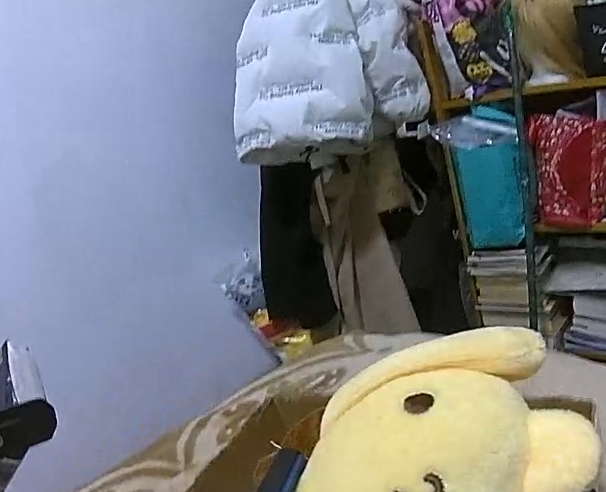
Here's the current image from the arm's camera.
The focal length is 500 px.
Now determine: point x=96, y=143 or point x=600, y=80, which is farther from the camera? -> point x=96, y=143
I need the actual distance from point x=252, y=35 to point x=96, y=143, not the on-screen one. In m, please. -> 0.51
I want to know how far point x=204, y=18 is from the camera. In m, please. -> 1.42
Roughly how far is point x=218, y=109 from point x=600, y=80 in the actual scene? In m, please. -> 1.03
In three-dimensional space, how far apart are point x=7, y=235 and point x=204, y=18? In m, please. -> 0.83
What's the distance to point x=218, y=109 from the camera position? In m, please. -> 1.44
